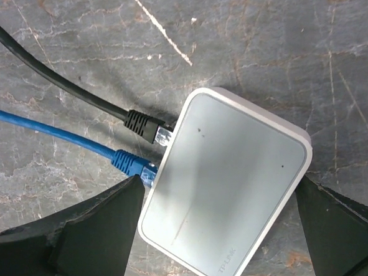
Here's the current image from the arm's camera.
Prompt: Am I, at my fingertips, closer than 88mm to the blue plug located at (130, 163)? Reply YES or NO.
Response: YES

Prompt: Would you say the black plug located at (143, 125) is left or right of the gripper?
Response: left

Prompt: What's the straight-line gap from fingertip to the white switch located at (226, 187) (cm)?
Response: approximately 1.1cm

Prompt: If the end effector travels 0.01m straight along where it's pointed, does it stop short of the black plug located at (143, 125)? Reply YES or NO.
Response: YES

